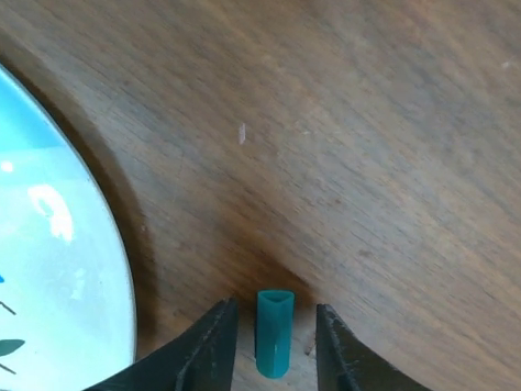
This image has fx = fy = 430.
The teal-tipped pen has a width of 1.3 centimetres.
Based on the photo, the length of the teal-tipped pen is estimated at 3.2 centimetres.
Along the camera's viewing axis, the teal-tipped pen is 14.7 centimetres out.
